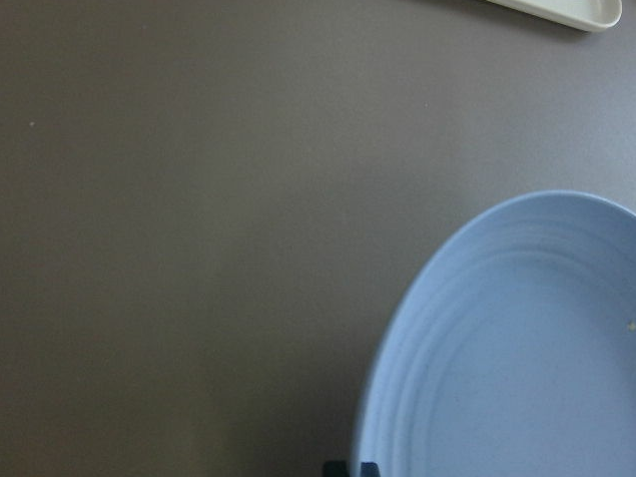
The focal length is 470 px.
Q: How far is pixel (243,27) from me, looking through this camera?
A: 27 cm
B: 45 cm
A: A
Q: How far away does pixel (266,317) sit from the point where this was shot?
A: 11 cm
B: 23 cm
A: B
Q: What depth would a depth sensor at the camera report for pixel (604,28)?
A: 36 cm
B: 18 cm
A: A
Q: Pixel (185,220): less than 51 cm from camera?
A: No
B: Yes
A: B
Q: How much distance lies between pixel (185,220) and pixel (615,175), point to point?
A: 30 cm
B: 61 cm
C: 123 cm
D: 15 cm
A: A
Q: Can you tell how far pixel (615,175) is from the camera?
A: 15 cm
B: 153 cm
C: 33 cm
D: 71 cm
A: C
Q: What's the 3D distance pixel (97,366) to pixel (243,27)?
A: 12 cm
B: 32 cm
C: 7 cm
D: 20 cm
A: D
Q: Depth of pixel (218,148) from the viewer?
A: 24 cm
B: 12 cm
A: A
